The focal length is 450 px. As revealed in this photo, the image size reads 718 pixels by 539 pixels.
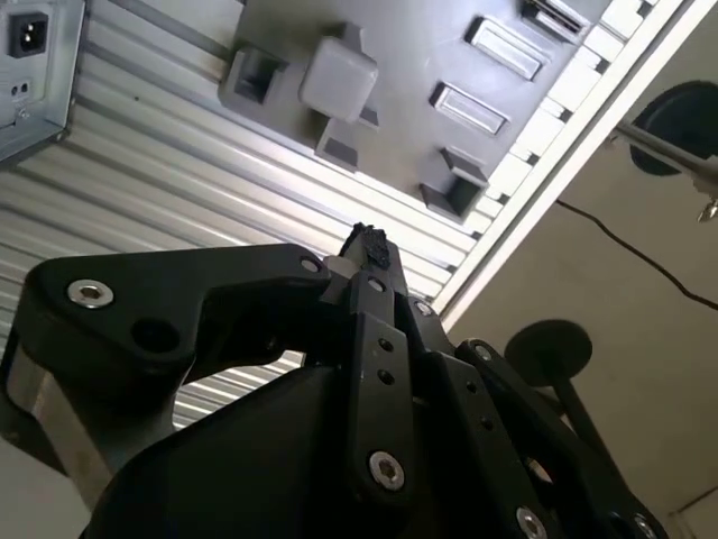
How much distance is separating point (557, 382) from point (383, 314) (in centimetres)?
160.7

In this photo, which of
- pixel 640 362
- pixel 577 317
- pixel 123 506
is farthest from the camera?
pixel 640 362

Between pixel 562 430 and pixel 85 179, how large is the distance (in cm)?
39.2

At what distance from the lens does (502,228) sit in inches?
15.60

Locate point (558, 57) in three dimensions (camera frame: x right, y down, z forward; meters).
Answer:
(0.140, -0.147, 0.307)

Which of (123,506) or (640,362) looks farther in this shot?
(640,362)

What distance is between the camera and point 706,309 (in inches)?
57.73

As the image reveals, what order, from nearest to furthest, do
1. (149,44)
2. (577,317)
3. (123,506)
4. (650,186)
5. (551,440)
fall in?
(123,506), (551,440), (149,44), (650,186), (577,317)

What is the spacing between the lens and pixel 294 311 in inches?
4.23

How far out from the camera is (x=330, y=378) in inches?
3.40

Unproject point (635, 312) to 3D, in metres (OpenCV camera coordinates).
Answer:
(0.925, 0.147, 1.467)

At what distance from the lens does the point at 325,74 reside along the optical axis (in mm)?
187

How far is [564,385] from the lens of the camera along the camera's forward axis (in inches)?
58.75

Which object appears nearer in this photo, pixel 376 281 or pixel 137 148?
pixel 376 281

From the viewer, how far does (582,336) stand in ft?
4.930

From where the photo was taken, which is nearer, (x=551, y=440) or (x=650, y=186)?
(x=551, y=440)

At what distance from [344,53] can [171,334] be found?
6.00 inches

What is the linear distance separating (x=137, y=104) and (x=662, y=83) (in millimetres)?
1161

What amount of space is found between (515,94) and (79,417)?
335 mm

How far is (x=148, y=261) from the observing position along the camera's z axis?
82mm

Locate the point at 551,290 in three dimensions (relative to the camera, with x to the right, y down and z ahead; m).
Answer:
(0.611, 0.068, 1.398)

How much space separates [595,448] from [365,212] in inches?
51.29

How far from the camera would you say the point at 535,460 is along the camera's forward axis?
0.095 metres
